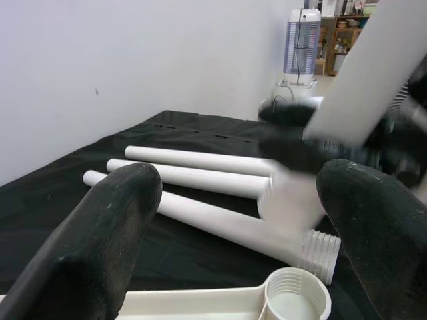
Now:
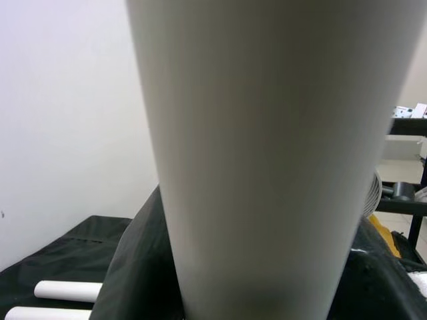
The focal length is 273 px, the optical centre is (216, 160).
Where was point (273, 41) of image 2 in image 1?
out of view
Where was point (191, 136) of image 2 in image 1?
out of view
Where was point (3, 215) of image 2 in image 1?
[97, 92]
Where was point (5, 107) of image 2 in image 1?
out of view
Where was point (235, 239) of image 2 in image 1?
out of view
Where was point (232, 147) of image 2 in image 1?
out of view
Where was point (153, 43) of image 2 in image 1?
out of view
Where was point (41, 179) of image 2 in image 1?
[123, 67]
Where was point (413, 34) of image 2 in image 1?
out of view
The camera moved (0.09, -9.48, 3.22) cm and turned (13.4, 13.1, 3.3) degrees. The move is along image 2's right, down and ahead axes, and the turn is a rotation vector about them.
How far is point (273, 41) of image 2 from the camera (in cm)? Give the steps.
In image 1: out of view, so can't triangulate
Depth by eye ≈ 4.1 cm
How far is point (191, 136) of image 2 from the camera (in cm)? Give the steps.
In image 1: out of view, so can't triangulate
Depth by eye ≈ 5.1 cm
